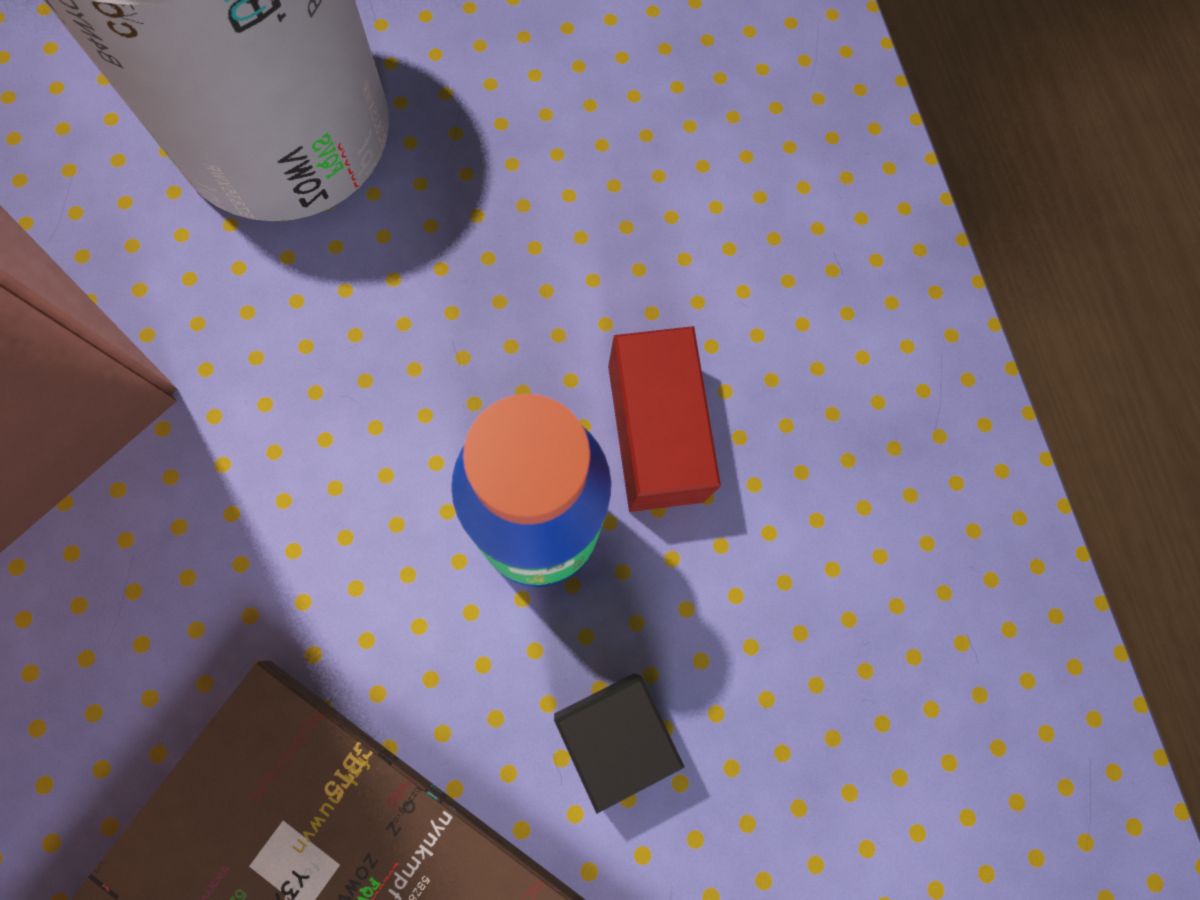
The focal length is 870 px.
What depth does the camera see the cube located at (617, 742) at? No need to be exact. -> 29 cm
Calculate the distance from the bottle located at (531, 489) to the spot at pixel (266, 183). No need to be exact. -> 19 cm
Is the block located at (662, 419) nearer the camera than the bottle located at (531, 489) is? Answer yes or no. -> no
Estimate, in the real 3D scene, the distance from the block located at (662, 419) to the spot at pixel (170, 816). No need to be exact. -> 22 cm
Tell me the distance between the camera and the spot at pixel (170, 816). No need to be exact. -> 29 cm
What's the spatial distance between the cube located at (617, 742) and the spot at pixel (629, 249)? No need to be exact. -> 20 cm
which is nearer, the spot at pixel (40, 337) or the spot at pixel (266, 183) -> the spot at pixel (40, 337)
